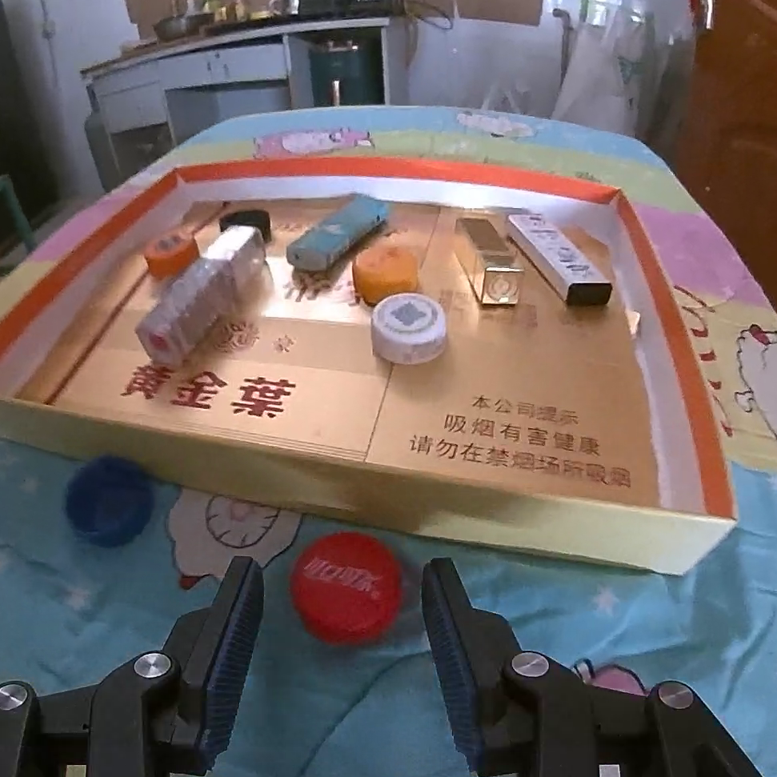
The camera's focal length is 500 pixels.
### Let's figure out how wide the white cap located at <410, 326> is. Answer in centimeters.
2.8 cm

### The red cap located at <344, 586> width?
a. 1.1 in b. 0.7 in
a

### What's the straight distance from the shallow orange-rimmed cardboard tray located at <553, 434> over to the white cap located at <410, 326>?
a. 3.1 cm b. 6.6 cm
b

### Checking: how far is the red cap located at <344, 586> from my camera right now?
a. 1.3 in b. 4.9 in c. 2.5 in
b

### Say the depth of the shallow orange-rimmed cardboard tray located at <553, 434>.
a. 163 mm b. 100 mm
a

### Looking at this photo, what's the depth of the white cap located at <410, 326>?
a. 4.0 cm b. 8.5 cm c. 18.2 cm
c

